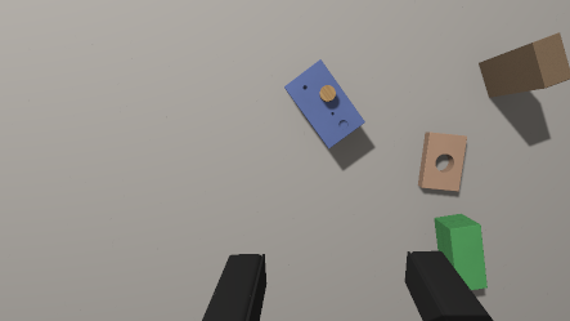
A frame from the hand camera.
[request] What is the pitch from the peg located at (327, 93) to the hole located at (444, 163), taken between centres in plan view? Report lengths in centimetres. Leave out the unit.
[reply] 21
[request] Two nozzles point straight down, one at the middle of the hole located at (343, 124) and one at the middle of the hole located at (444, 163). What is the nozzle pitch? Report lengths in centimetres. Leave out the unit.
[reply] 17
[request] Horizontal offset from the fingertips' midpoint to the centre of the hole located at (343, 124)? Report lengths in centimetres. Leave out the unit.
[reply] 7
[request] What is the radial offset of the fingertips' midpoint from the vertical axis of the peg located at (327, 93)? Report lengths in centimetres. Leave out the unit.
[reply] 10
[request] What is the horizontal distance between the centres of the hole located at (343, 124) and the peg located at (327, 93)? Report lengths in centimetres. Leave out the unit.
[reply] 5
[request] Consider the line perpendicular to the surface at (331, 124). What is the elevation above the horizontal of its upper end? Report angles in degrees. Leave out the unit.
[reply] 89
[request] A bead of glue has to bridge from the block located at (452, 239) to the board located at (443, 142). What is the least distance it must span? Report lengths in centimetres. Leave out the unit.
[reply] 4
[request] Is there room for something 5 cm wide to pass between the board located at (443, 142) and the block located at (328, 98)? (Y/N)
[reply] Y
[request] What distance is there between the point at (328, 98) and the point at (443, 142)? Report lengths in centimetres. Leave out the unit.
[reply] 20
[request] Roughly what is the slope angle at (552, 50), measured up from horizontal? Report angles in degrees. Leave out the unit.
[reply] 0
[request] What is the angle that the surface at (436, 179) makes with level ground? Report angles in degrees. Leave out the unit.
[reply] 0
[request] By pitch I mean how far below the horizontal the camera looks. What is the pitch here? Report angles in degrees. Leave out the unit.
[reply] 82
